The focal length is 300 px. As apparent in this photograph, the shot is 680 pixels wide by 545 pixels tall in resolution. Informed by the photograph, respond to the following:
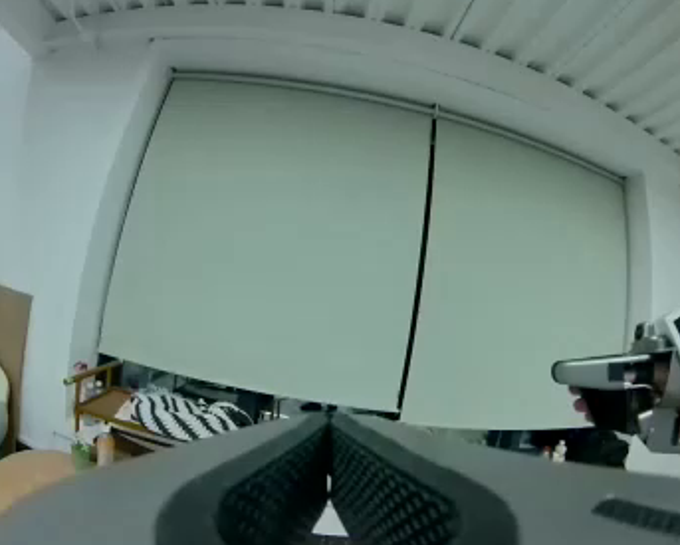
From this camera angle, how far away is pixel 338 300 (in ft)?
5.330

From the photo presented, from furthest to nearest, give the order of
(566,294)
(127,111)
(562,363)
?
(566,294), (127,111), (562,363)

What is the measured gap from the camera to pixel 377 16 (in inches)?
57.82

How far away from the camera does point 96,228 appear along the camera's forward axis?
4.445ft

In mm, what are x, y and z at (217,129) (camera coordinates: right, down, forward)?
(-756, -885, 1661)

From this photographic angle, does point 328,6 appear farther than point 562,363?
Yes

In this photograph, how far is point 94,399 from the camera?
1065 mm

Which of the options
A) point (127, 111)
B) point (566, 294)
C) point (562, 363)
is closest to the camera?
point (562, 363)

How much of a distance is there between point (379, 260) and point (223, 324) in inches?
36.86

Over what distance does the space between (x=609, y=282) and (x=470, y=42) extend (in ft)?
6.435

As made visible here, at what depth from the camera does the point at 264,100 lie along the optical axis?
170.7 centimetres

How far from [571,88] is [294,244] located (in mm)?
2242

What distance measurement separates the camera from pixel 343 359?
62.81 inches

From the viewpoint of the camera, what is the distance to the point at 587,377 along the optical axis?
259mm

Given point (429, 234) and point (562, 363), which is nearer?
point (562, 363)

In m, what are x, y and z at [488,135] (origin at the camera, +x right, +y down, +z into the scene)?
(1.022, -0.936, 1.832)

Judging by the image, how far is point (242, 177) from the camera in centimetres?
164.4

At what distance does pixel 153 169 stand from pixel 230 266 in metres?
0.811

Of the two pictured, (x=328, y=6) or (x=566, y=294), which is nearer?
(x=328, y=6)

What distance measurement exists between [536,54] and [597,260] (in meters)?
1.504

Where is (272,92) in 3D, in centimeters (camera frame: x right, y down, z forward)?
(-42.7, -115.9, 171.7)

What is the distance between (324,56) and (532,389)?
8.050 feet

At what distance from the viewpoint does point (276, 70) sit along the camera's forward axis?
5.505ft
